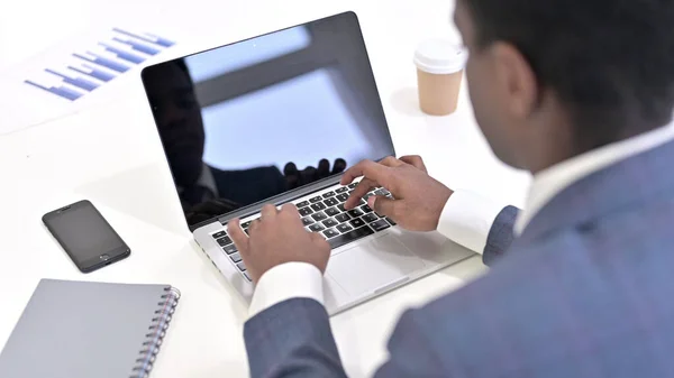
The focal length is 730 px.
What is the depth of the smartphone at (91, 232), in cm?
88.3
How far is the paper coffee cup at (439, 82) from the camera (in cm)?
108.5
